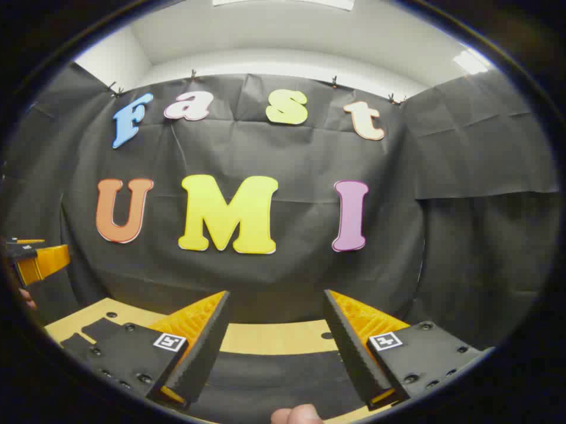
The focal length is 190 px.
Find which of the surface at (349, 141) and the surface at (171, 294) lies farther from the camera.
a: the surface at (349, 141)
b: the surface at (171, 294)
a

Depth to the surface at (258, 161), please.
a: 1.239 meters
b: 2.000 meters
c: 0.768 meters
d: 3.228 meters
c

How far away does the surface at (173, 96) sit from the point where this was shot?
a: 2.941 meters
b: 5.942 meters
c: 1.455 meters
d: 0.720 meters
d

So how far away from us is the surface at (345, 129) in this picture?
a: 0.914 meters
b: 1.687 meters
a

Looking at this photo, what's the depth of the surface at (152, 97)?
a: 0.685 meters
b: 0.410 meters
a

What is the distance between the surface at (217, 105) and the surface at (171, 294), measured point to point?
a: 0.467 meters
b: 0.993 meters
b

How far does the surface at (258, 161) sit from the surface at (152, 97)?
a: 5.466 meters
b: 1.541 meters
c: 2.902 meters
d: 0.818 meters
d

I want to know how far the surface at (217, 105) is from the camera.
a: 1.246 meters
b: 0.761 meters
b

